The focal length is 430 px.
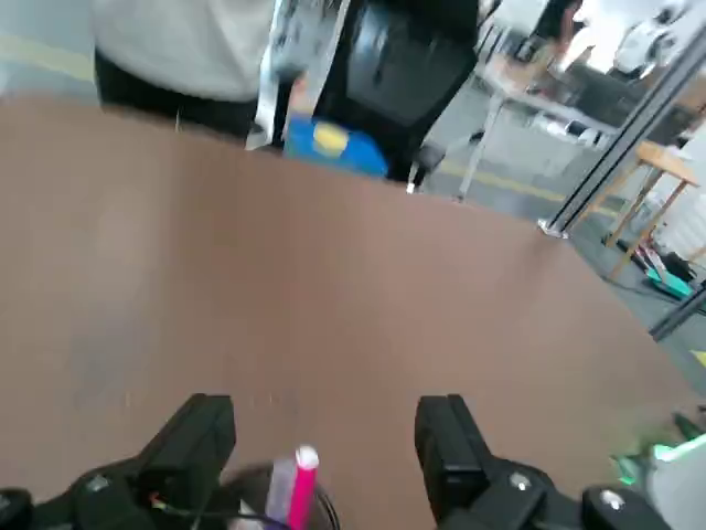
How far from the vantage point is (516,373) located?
594mm

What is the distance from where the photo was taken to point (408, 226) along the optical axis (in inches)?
31.46

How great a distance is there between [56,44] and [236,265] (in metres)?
2.78

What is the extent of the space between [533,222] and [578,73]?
2.14 metres

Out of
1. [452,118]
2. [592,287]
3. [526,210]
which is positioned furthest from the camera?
[452,118]

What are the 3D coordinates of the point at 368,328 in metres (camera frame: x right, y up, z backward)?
(0.016, -0.077, -0.560)

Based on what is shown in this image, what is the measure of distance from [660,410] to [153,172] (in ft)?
2.80

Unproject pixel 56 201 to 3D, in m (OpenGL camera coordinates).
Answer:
(-0.379, 0.086, -0.534)

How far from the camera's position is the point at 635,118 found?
87.0 cm

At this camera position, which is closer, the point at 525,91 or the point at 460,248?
the point at 460,248

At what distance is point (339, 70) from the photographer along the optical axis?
1.59 meters

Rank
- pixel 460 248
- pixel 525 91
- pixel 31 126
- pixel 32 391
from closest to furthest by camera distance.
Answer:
pixel 32 391 < pixel 31 126 < pixel 460 248 < pixel 525 91

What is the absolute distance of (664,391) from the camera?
689mm

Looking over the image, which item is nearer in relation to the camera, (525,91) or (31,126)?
(31,126)

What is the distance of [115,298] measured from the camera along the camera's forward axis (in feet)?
1.50

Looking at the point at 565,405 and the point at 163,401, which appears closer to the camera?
the point at 163,401

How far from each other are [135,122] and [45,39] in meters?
2.47

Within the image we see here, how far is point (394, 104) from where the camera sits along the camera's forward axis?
1.59 m

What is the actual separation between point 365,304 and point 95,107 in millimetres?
581

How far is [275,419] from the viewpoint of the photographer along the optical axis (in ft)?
1.38

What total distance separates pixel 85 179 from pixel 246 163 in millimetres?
261

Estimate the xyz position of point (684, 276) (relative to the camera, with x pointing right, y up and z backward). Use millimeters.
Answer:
(2552, -54, -3288)

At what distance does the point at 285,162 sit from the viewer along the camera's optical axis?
81.7cm
